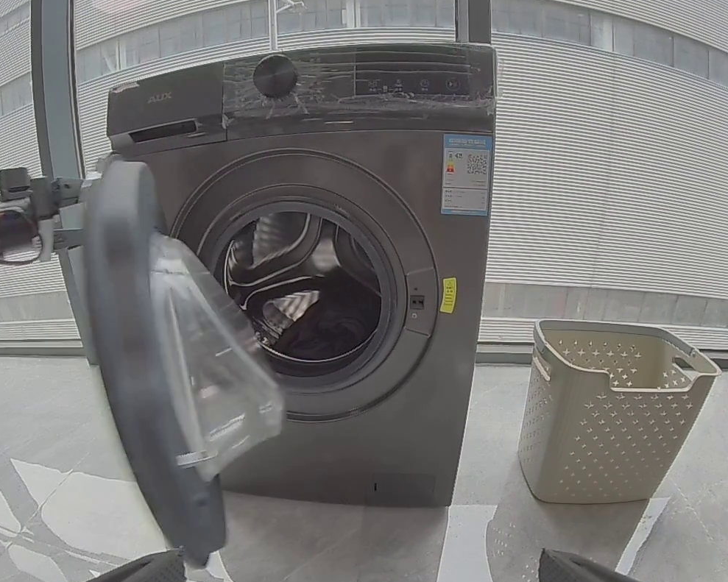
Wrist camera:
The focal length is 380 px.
Please tell me the depth of the spot at pixel (574, 230) as seen from the camera. No need to be exact. Answer: ~125 cm
camera distance: the spot at pixel (388, 24) less than the spot at pixel (12, 321)? Write 1 for yes and 0 for no. Answer: 1
between the spot at pixel (605, 45) and the spot at pixel (64, 452) which is further from camera Answer: the spot at pixel (605, 45)
From this vantage point, how far off is the spot at pixel (486, 71)? No need to be exact. Answer: ~47 cm
Where along the depth axis is the spot at pixel (446, 526), counting from the camera? No need to be exact. Answer: ~67 cm
If you stretched a string from the spot at pixel (446, 526) straight to the spot at pixel (486, 71), how long would it be? No need to be exact. Answer: ~79 cm
